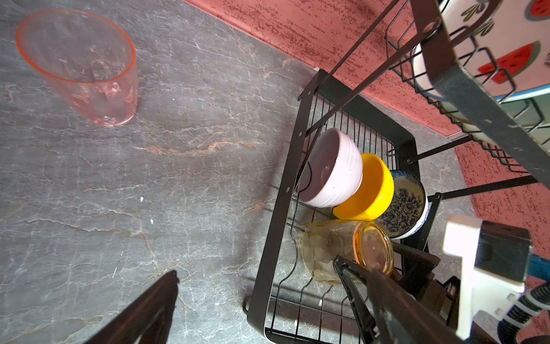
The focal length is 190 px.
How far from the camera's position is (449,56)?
0.13m

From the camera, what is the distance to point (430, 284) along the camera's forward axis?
0.19m

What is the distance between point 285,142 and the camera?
368mm

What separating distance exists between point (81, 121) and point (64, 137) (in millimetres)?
26

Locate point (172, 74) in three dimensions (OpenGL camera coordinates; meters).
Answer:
(-0.163, 0.147, -0.315)

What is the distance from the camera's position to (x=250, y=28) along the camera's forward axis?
1.456 ft

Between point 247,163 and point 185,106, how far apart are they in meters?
0.13

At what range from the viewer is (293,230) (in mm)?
315

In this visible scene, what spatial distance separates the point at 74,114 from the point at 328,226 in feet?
1.15

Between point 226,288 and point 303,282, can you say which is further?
point 303,282

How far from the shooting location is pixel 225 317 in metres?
0.24

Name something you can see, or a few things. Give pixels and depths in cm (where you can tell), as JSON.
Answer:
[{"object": "dish rack", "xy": [284, 184], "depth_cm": 28.4}, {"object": "pink tumbler", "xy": [80, 65]}]

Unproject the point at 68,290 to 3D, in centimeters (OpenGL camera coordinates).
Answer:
(-20.1, -11.0, -19.1)

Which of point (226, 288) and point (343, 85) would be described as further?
point (343, 85)

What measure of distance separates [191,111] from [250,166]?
12.4 centimetres

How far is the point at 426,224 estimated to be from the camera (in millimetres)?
344

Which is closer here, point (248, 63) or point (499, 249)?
point (499, 249)

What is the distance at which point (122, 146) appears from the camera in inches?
9.87
